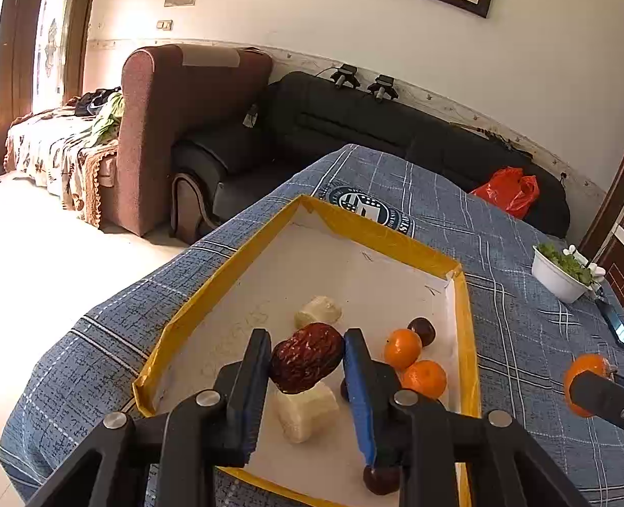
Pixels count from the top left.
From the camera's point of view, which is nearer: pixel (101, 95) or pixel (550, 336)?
pixel (550, 336)
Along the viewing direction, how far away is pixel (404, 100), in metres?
1.61
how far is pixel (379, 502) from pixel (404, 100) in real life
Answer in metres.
1.86
